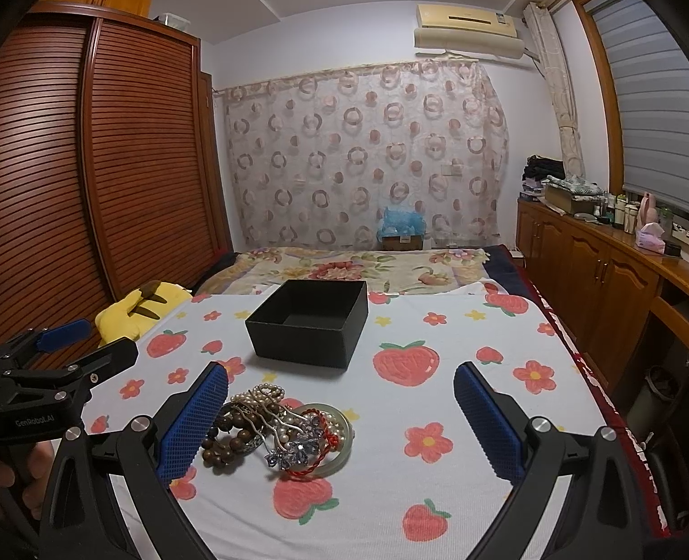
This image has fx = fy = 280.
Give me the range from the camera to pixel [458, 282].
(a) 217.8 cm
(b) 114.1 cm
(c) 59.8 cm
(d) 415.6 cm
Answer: b
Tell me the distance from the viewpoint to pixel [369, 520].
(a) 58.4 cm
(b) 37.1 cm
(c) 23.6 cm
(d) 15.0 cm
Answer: d
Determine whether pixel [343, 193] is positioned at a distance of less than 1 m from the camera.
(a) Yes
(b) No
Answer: b
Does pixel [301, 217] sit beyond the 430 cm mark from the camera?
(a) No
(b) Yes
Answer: a
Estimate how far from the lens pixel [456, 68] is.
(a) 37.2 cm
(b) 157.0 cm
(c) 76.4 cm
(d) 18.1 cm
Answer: b
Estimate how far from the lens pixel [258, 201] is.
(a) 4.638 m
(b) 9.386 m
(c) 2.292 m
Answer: c
